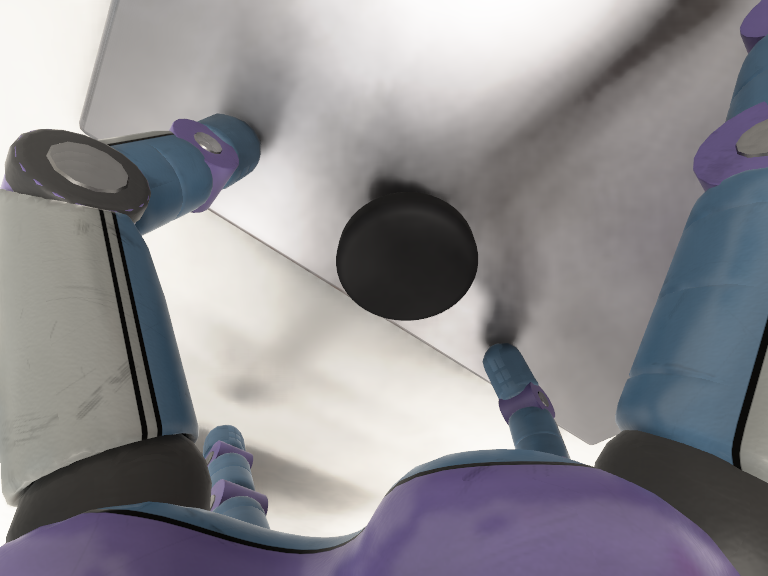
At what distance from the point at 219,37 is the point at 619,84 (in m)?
0.139

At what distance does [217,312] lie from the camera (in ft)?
0.693

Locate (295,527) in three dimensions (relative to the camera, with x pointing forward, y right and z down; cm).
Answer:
(40.9, -10.0, 26.9)

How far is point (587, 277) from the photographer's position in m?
0.179

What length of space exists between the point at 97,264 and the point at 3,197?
0.074 ft

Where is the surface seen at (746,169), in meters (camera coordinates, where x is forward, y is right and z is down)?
(0.061, 0.061, -0.020)

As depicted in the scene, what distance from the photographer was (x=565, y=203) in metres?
0.156

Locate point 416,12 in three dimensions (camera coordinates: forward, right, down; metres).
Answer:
(0.117, 0.010, -0.089)

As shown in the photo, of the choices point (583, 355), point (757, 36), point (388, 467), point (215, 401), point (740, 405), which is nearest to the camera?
point (740, 405)

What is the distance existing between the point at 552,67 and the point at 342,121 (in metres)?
0.076

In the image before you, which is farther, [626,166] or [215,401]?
[215,401]

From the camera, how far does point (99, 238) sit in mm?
63

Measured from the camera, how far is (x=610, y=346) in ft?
0.683

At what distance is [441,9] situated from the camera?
11.7 centimetres

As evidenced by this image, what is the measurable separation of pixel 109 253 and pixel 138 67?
10.6 cm

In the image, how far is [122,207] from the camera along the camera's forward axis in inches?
2.81

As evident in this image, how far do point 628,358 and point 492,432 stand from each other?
114 millimetres

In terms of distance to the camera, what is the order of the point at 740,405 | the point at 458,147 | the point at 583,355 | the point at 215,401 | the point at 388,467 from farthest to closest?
the point at 388,467, the point at 215,401, the point at 583,355, the point at 458,147, the point at 740,405

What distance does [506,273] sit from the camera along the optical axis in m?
0.179

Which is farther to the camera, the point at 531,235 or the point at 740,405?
the point at 531,235

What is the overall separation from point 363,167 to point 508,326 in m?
0.117

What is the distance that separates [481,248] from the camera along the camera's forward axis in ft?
0.560

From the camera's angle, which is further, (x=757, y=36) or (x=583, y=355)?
(x=583, y=355)
